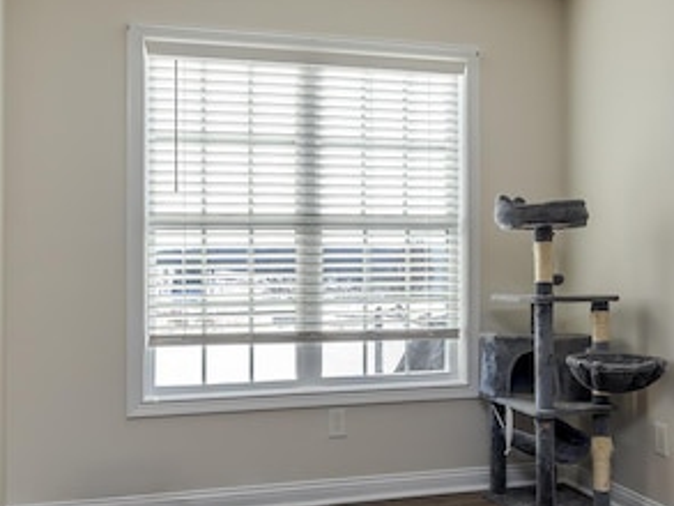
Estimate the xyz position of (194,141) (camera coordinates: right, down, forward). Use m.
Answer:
(-0.61, -0.47, 3.33)

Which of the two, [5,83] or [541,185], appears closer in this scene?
[5,83]

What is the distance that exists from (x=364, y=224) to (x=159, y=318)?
3.27 ft

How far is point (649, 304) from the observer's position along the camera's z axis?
3.07 m

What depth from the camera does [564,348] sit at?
3.22m

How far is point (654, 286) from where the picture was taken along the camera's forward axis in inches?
120

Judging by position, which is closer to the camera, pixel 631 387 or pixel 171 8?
pixel 631 387

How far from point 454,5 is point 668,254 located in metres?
1.51

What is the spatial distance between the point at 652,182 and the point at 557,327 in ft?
2.88

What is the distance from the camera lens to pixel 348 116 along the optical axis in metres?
3.50

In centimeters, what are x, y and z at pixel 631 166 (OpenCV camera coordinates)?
(126, -36, 322)

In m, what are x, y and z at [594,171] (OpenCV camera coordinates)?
(1.18, -0.37, 3.47)

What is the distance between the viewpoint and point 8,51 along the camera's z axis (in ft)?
10.2

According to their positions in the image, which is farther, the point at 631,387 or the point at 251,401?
the point at 251,401

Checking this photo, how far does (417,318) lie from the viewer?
11.7ft

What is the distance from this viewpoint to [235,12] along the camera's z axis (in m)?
3.34

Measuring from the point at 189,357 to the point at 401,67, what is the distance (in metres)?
1.62

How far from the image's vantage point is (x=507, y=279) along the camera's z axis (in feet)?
11.9

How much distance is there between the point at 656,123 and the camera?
307cm

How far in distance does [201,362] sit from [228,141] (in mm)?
969

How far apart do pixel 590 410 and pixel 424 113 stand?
5.04ft
